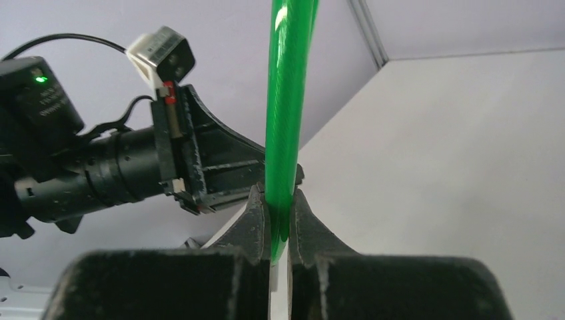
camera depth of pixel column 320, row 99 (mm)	790
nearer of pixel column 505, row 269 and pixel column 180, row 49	pixel column 180, row 49
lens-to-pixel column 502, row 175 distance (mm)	389
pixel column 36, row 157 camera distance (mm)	190
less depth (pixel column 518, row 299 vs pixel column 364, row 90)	pixel column 518, row 299
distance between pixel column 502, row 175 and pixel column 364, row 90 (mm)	434
